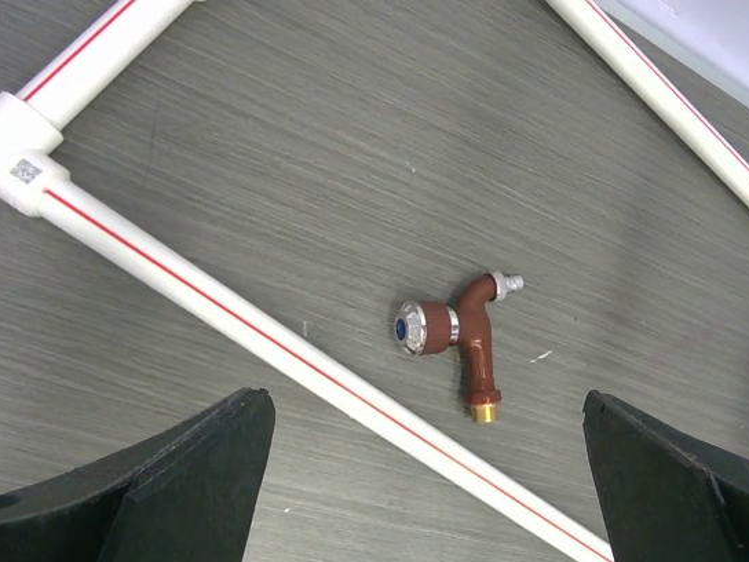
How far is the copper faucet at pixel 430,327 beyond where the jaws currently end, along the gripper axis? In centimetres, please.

15.3

